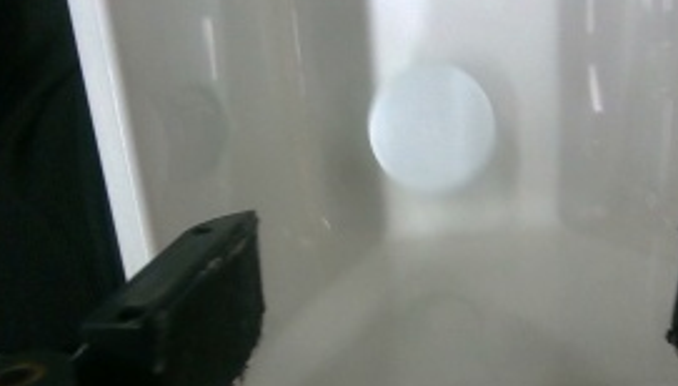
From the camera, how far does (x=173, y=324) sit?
7.1 centimetres

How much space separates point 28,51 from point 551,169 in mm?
240

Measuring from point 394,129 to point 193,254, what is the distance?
6.09 inches

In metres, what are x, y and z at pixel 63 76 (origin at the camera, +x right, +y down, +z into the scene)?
(-0.125, -0.053, 0.273)

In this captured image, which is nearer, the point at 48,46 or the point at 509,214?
the point at 509,214

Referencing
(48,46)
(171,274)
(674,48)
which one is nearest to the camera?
(171,274)

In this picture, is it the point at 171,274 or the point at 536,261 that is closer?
the point at 171,274

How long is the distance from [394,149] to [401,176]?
1.2cm

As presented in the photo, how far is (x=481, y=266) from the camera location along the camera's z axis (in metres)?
0.229

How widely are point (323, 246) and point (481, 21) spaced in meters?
0.113

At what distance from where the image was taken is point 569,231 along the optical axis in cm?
22.6

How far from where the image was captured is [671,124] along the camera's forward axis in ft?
0.685

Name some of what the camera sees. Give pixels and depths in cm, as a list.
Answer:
- white cap [431, 126]: 22.5 cm

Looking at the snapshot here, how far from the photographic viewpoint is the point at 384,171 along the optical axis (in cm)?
23.3

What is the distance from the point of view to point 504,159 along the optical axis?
22.4 cm

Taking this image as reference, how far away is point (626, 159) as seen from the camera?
0.711 feet

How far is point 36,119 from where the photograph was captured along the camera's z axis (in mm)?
277

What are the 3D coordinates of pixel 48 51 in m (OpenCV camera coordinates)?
(-0.130, -0.064, 0.270)
